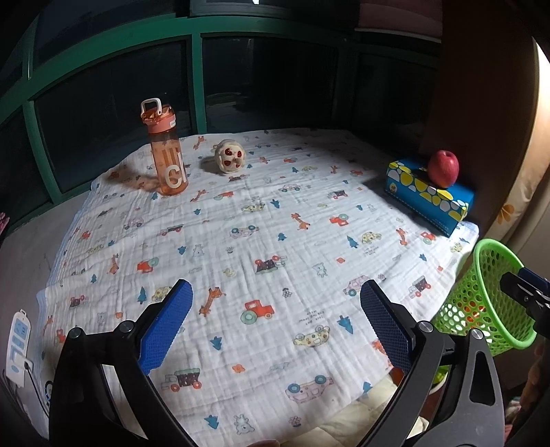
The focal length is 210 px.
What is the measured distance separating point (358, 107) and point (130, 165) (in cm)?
94.1

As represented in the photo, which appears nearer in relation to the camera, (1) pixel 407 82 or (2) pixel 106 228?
(2) pixel 106 228

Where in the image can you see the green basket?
(481, 303)

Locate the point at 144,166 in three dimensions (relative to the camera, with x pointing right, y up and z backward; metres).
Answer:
(-0.430, 0.179, -0.574)

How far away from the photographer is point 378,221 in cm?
41.9

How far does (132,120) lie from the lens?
1.651ft

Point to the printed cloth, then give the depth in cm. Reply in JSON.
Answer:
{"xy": [240, 241], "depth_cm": 36.9}

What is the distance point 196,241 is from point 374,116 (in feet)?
2.72

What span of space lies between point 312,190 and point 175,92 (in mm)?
524

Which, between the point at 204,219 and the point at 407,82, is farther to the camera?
the point at 407,82

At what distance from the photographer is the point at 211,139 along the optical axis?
25.32 inches

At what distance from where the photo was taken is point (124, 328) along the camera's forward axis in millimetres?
61

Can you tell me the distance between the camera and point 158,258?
0.33 m

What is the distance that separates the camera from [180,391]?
173 mm

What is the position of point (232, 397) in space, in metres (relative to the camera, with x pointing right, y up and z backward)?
(-0.051, -0.201, -0.177)

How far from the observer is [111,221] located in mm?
393

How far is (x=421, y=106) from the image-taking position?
0.53m

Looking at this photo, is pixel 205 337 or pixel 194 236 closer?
pixel 205 337

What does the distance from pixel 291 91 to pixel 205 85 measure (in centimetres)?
33.4
